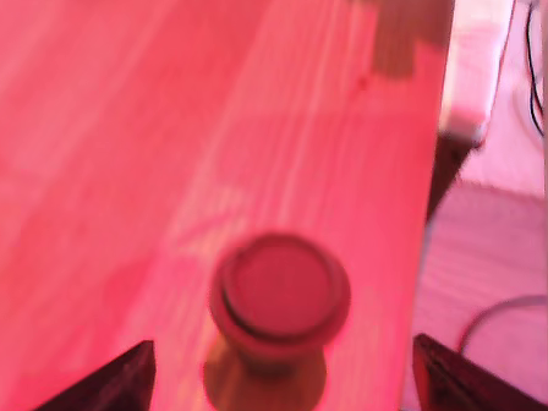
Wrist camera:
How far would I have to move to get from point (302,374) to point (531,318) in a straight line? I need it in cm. Close to 98 cm.
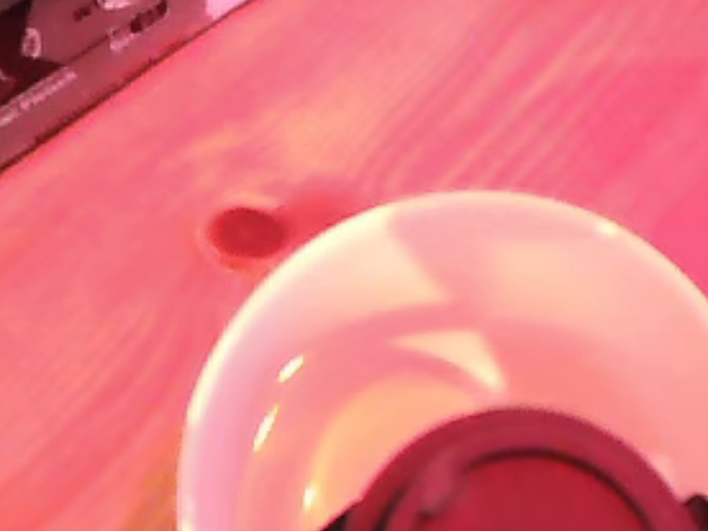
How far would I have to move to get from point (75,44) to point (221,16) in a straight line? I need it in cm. Close to 4 cm.
